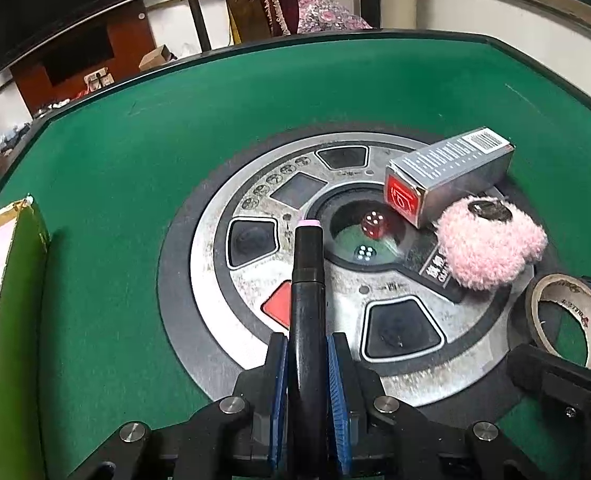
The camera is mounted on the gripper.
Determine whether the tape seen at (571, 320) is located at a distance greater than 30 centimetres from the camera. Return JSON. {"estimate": false}
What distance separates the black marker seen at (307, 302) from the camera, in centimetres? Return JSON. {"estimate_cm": 12.8}
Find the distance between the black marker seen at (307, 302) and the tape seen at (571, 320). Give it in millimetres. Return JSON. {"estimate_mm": 138}
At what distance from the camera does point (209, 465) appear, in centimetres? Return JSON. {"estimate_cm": 5.6}
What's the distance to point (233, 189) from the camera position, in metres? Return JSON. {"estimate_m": 0.207}
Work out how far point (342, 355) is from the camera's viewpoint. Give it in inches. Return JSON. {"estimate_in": 4.1}
